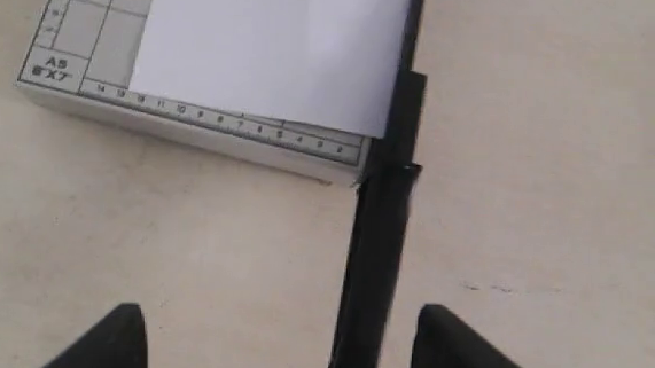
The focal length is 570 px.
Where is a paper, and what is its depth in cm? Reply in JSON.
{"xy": [281, 30], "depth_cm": 29.2}
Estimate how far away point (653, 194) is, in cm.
31.2
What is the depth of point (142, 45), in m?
0.289
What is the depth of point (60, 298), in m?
0.292
